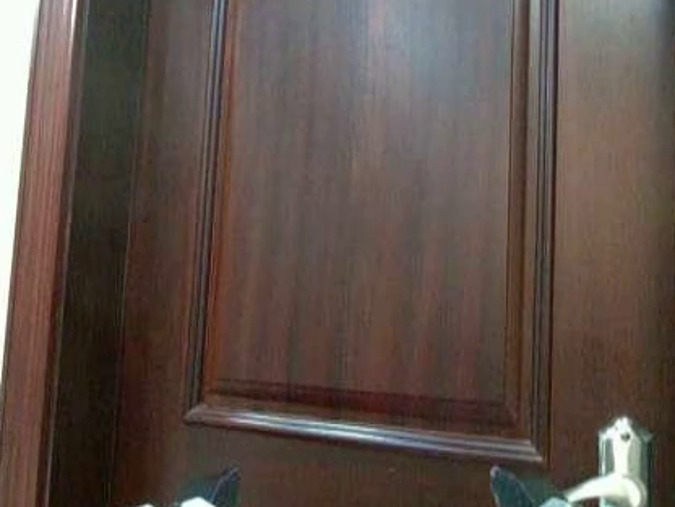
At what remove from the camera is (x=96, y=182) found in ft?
2.332

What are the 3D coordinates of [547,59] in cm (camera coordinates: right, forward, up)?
(23.0, 58.9, 15.8)

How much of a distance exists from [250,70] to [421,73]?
0.237m

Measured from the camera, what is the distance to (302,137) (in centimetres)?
68.7

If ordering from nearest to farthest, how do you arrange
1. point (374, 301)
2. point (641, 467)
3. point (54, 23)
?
point (641, 467), point (374, 301), point (54, 23)

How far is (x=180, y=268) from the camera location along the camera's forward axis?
0.723 m

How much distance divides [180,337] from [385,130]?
337mm

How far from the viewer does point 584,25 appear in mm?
580

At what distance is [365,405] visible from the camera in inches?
23.68

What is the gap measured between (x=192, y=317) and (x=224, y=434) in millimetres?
129

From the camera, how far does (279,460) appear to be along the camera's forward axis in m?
0.622

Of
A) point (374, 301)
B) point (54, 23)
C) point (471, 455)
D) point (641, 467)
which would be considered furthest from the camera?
point (54, 23)

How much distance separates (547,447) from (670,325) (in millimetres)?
145

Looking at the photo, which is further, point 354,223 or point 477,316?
point 354,223

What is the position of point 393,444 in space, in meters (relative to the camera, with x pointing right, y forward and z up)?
(0.062, 0.576, -0.159)

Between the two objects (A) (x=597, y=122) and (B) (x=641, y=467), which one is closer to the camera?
(B) (x=641, y=467)

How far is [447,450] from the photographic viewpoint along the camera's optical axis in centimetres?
55.3

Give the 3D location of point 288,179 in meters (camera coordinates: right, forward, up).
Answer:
(-0.063, 0.685, 0.070)

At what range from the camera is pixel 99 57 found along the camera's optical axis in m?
0.721

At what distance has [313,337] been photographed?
63.8cm

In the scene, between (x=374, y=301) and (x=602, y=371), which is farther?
(x=374, y=301)

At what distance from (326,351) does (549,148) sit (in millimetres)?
301

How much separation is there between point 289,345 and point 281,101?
0.791ft
